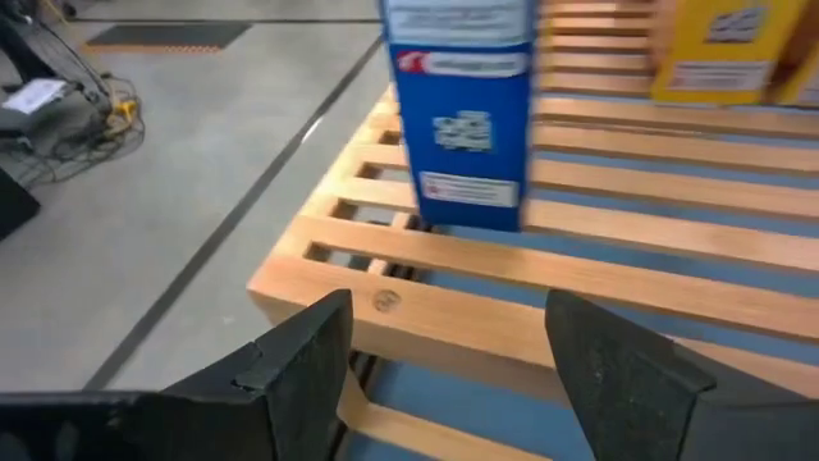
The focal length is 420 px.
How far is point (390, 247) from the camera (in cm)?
16.0
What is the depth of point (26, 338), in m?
1.458
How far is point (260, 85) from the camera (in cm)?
252.4
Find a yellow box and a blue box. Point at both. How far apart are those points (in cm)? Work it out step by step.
Yellow box: pixel (732, 32), depth: about 17.3 cm
Blue box: pixel (458, 40), depth: about 10.7 cm
Difference in the image plane: about 12.8 cm
Depth difference = 17.3 - 10.7 = 6.6 cm
Total distance = sqrt(difference in the image plane^2 + depth difference^2) = sqrt(12.8^2 + 6.6^2) = 14.4 cm
